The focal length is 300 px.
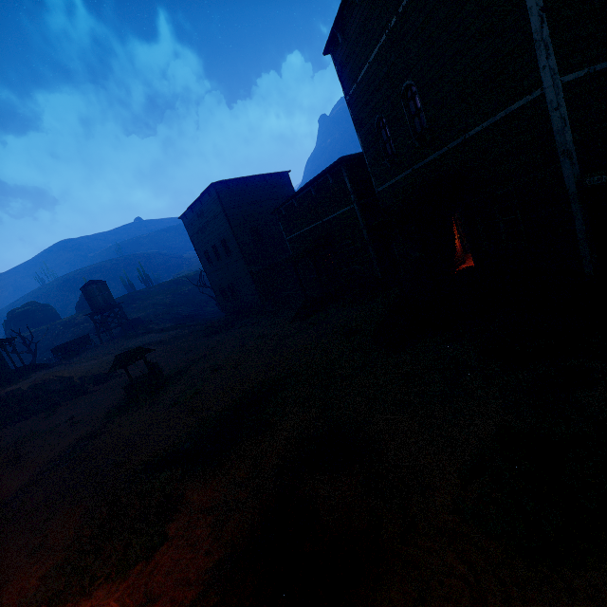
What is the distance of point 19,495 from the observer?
956cm

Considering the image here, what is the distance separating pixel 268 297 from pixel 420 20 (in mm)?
19804

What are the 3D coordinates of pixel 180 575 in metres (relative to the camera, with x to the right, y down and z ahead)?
(-1.88, 4.15, 4.64)

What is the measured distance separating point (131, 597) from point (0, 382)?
3214cm

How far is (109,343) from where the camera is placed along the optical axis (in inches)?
1251

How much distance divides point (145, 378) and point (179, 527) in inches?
430

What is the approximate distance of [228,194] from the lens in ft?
80.3

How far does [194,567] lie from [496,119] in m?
10.8

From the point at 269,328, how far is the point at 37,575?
13879 mm

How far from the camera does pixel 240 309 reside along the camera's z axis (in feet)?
94.9

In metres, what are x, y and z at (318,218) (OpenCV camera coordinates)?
(0.89, -5.12, 18.30)

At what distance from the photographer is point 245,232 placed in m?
25.1

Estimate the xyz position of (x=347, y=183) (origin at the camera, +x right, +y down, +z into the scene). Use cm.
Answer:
(221, -603, 1524)

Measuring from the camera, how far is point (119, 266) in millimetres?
77125

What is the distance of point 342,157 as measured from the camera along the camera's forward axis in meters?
16.1

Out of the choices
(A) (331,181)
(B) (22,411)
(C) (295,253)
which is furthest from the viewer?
(B) (22,411)

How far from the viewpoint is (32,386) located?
68.0 ft

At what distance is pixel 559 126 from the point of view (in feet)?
19.9

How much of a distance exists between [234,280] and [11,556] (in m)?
21.9

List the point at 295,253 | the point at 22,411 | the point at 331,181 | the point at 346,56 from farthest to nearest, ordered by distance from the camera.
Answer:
the point at 22,411
the point at 295,253
the point at 331,181
the point at 346,56

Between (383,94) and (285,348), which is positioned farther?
(285,348)

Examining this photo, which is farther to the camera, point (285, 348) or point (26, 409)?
point (26, 409)
